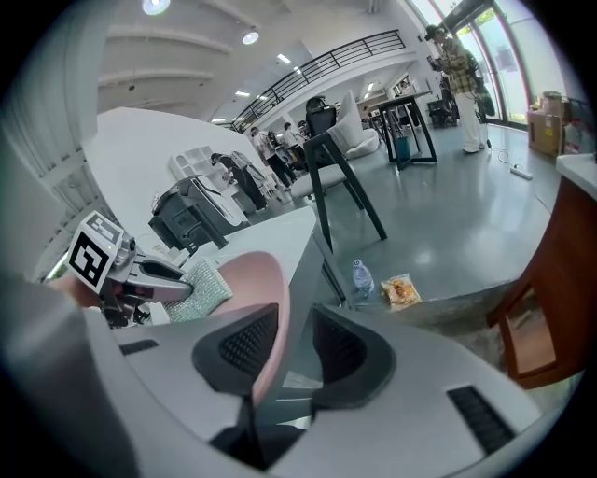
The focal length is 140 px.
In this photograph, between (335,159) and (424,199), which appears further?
(424,199)

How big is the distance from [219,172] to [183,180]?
185.5 cm

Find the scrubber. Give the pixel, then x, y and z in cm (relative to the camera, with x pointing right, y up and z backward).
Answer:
[203, 289], at (-14.8, -8.7, -19.0)

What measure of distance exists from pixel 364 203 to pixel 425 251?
0.39m

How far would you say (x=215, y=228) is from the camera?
1.475ft

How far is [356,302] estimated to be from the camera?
1.747 feet

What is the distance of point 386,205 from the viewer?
0.96 m

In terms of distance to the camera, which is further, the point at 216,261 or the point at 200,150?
the point at 200,150

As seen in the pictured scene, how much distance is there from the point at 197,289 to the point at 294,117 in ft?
19.67

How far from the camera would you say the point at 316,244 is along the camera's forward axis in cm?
29.3

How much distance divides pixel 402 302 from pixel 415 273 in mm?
164

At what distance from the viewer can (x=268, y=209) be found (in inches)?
104.88

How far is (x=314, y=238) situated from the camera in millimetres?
289

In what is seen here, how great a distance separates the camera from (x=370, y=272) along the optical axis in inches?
24.16

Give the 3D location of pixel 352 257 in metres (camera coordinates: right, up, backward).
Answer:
(0.302, -0.124, -0.745)

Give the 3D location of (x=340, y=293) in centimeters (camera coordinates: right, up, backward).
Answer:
(13.4, -18.2, -40.7)

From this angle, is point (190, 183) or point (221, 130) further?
point (221, 130)

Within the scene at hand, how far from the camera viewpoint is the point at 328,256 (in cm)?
34.8
